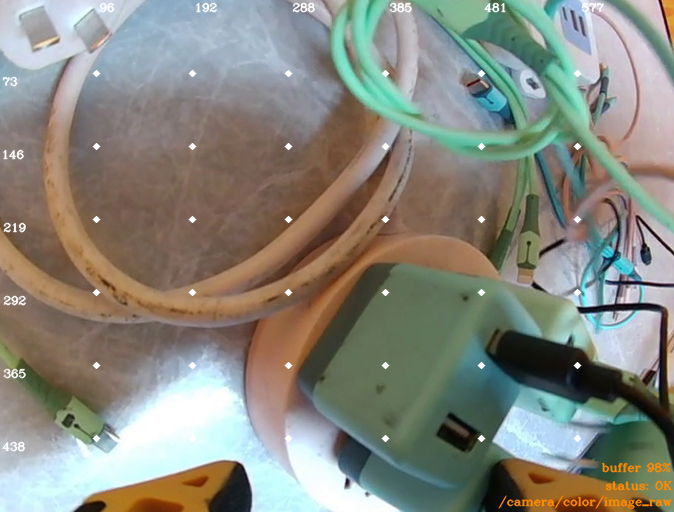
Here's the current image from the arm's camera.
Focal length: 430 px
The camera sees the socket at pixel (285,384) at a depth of 105mm.
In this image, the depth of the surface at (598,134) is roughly 241mm.
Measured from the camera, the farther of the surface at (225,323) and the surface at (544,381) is the surface at (225,323).
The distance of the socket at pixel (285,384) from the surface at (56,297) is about 64mm.
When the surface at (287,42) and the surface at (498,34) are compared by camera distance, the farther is the surface at (287,42).
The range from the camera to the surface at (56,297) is 89mm.
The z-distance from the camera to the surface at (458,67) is 163mm.
